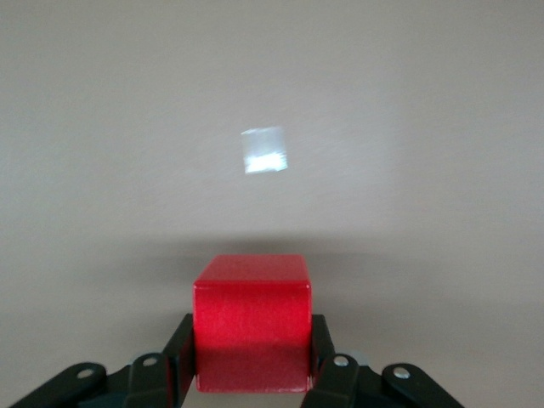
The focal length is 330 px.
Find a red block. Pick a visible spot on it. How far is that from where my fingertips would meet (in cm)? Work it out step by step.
Where the fingertips would meet: pixel (254, 332), depth ≈ 16.4 cm
Red block: pixel (252, 299), depth ≈ 13.8 cm
Ahead = object depth - fingertip depth = 13.8 - 16.4 = -2.6 cm
Right of the fingertips ≈ 0.1 cm
Down from the fingertips ≈ -2.4 cm
Straight-line distance = √(ahead² + right² + down²) = √((-2.6)² + 0.1² + (-2.4)²) = 3.5 cm
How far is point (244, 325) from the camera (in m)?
0.138
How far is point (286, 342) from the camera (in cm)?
13.9
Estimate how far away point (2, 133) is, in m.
0.219
